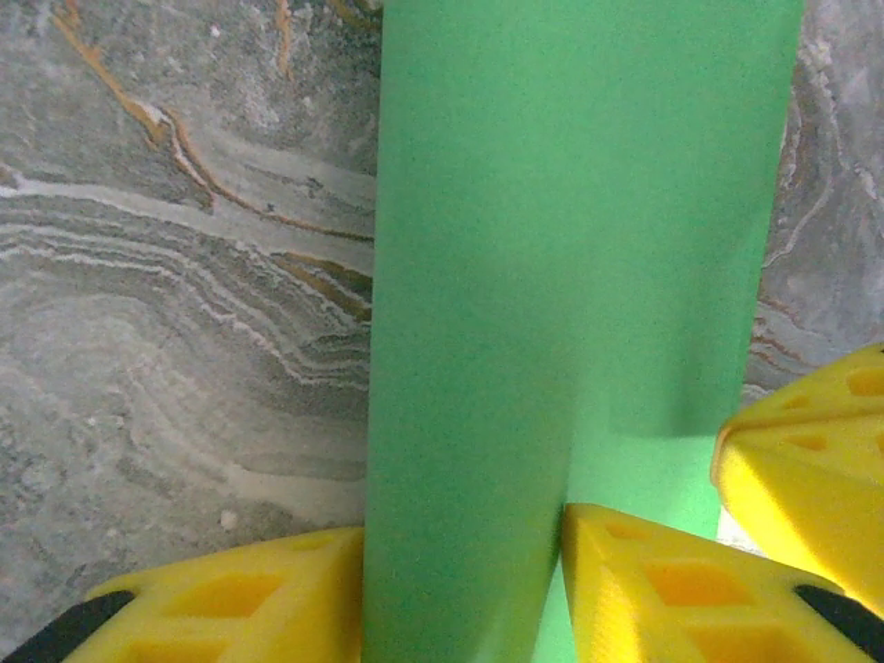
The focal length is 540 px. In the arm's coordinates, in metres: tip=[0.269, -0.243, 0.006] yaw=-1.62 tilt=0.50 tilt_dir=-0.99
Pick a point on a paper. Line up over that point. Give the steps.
Paper: at (463, 609)
Where the gripper would land: (456, 536)
Error right in the image ≈ -0.004 m
Error up in the image ≈ -0.005 m
Image right, in the arm's axes = (cos(yaw), sin(yaw)) = (cos(-1.62), sin(-1.62)) = (-0.049, -0.999)
Image up, in the arm's axes = (-sin(yaw), cos(yaw)) = (0.999, -0.049)
Move = error right × image right + error up × image up = -0.004 × (-0.049, -0.999) + (-0.005) × (0.999, -0.049) = (-0.005, 0.004) m
Target = tip + move = (0.269, -0.243) + (-0.005, 0.004) = (0.264, -0.239) m
Distance to move = √((-0.005)² + 0.004²) = 0.006 m
Lined up before moving (within 0.02 m)? 0.006 < 0.02, so yes
